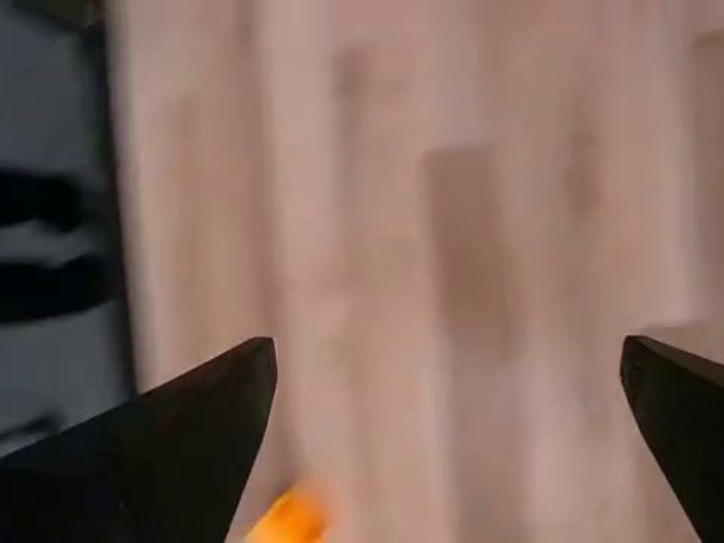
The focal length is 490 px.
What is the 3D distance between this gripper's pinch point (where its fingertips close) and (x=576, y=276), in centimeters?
16.5

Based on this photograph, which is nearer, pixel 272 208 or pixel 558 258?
pixel 558 258

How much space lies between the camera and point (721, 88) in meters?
0.225

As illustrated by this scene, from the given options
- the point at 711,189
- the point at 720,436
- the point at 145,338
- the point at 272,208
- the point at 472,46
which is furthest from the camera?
the point at 145,338

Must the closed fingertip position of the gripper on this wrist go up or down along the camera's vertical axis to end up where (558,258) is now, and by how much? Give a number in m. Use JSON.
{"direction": "up", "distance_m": 0.025}

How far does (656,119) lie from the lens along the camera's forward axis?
0.764 feet

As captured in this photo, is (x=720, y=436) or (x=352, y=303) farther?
(x=352, y=303)

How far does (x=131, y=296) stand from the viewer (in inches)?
12.31

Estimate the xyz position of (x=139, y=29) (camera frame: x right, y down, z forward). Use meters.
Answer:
(-0.133, -0.146, 0.307)

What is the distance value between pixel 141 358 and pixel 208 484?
0.256 meters

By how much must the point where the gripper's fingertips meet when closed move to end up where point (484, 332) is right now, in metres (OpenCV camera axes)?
(0.045, 0.014, 0.150)

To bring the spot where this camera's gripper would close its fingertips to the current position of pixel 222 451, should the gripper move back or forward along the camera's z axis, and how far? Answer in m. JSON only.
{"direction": "back", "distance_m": 0.022}

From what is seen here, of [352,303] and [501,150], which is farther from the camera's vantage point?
[352,303]

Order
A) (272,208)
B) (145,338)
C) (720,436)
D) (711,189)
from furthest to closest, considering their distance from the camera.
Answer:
1. (145,338)
2. (272,208)
3. (711,189)
4. (720,436)

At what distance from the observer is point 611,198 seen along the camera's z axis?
0.239 metres

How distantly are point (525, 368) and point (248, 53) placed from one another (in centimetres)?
23.7

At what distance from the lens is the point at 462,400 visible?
0.262m

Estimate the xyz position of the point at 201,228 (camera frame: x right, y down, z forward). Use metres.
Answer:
(-0.094, -0.025, 0.299)

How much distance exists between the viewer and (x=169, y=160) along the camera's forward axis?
30.4 cm

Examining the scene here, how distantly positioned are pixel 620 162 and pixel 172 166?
0.253 meters

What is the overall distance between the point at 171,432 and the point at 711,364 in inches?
3.61

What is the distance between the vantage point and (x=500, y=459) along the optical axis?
0.257 meters

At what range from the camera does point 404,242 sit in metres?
0.268

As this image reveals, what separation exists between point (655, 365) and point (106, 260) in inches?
12.35

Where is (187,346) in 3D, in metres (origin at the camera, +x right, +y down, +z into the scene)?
(-0.103, 0.045, 0.304)

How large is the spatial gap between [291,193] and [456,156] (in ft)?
0.312

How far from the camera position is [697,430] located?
0.254 ft
